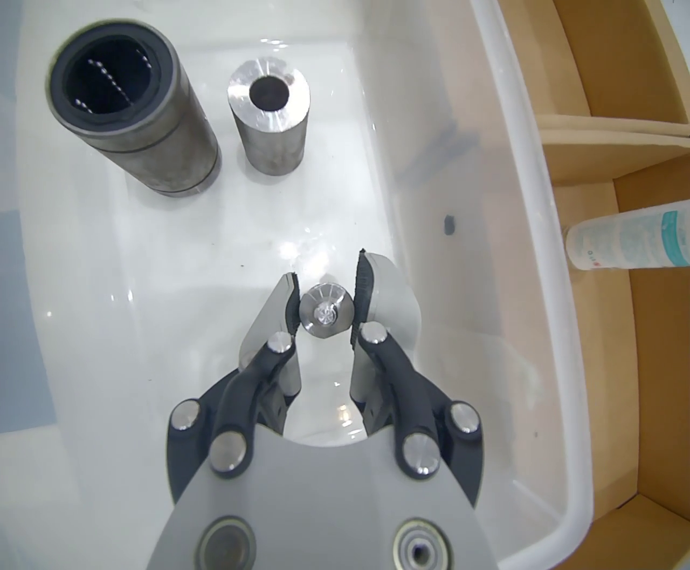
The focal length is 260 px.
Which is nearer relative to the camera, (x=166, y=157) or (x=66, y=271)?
(x=166, y=157)

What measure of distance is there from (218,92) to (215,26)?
38 millimetres

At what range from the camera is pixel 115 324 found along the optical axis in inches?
5.86

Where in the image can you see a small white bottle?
(630,239)

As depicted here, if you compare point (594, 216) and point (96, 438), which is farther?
point (594, 216)

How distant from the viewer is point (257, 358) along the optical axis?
83 mm

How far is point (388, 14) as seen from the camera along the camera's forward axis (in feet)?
0.440

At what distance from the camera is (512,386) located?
0.333 feet

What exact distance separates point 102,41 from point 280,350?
0.139m

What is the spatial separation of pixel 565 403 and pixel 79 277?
9.54 inches

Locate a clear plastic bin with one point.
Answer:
(531, 178)

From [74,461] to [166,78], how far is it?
21.2 cm

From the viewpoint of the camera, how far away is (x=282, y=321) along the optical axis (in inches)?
3.91

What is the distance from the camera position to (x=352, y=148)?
0.176 meters

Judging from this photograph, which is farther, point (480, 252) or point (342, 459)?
point (480, 252)

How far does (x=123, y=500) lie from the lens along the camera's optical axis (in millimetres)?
145

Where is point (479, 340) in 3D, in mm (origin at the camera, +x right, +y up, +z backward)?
(69, -30, -117)

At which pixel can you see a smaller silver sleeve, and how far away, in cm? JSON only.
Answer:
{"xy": [272, 115], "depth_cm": 11.7}

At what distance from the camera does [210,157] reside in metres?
0.149

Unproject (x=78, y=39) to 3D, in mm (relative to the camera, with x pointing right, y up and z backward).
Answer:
(-99, 93, -89)

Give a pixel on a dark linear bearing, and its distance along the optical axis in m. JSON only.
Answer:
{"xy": [130, 114], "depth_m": 0.091}
